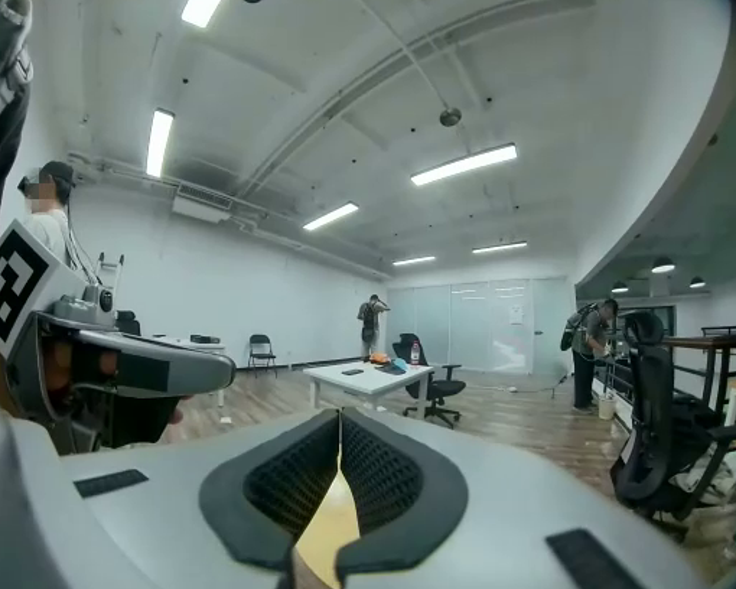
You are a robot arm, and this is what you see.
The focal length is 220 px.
If you stretched a string from the spot at pixel (279,357) straight to the spot at pixel (212,152), how long would it be? Use a full sentence.
=> The distance of the spot at pixel (279,357) from the spot at pixel (212,152) is about 408 cm.
Find the distance between the spot at pixel (443,217) and the camera. Use a full sentence.
=> The spot at pixel (443,217) has a depth from the camera of 498 cm.
Does the camera see the spot at pixel (156,426) from a shorter distance than the spot at pixel (211,415)?
=> yes
How much distance separates the camera from the spot at pixel (212,152)? Use a full sentence.
=> From the viewpoint of this photo, the spot at pixel (212,152) is 242 cm away.
the depth at the spot at pixel (279,357)? Use a full sentence.
=> From the lens, the spot at pixel (279,357) is about 446 cm away.
